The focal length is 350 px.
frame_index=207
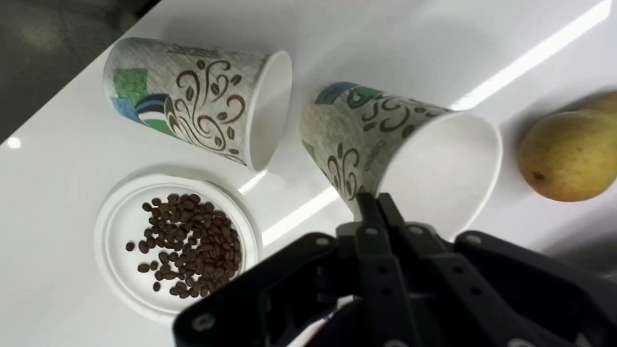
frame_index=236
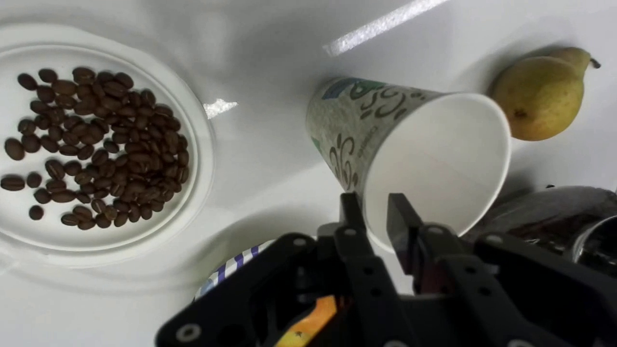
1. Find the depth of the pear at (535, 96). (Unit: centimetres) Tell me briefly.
It's about 26.1 centimetres away.
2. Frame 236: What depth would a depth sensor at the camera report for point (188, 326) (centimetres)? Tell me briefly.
It's 8.4 centimetres away.
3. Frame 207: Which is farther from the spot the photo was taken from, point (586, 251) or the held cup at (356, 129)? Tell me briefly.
Point (586, 251) is further.
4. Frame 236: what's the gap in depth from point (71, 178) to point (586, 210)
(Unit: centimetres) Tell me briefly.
8.0 centimetres, approximately.
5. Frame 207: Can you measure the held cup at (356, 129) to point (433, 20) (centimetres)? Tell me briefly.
roughly 13.9 centimetres
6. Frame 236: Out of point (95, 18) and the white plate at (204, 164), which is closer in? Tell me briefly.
Point (95, 18) is closer.
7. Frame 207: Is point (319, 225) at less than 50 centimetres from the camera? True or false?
True.
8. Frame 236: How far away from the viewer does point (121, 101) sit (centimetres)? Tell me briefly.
It's 20.7 centimetres away.
